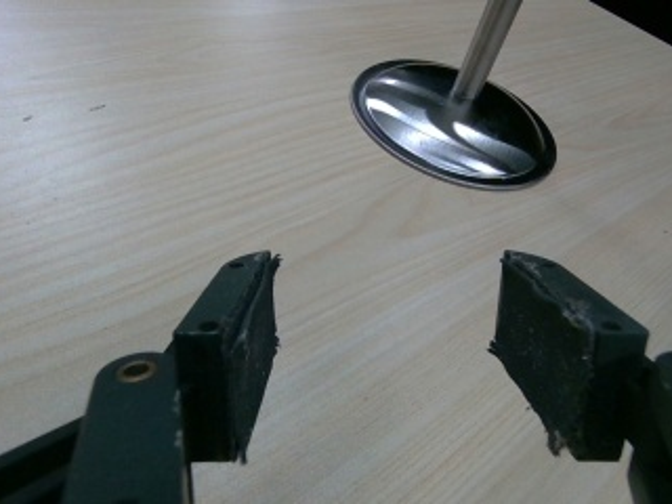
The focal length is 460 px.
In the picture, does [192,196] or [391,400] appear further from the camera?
[192,196]

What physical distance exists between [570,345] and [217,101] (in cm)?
25.3

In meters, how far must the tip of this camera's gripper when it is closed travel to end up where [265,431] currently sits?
0.079

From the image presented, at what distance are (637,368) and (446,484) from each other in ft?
0.360

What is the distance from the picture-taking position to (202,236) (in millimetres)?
207

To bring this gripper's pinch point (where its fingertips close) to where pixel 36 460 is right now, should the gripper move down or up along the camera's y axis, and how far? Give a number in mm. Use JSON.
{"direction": "down", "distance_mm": 21}

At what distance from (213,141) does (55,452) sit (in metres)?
0.209

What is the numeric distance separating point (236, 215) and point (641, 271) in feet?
0.751

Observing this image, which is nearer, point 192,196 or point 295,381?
point 295,381

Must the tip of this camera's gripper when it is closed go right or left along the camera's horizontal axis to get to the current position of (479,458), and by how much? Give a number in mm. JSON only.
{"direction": "right", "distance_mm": 40}

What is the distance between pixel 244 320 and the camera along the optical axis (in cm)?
7.9

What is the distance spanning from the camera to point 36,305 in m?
0.170

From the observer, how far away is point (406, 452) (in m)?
0.162

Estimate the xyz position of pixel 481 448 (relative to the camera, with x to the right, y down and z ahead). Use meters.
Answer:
(0.055, 0.074, 0.169)

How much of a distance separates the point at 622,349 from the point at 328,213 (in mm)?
176

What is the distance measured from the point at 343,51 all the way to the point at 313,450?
29.9 centimetres

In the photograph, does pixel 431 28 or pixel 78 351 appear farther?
pixel 431 28

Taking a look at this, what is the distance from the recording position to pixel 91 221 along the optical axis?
200 mm

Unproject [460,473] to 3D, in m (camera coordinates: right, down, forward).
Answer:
(0.045, 0.079, 0.161)

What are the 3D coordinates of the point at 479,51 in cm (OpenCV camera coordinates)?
(8.9, -12.4, 27.9)

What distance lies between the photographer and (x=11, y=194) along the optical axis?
0.656 feet

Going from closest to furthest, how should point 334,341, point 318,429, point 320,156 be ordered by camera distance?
point 318,429, point 334,341, point 320,156

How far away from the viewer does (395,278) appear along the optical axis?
0.703ft

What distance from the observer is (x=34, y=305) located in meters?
0.170

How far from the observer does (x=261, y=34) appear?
34.2cm

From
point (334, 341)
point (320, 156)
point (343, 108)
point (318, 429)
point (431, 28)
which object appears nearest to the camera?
point (318, 429)

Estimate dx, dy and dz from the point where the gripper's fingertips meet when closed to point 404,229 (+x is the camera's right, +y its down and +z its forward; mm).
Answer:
(22, -19, 125)
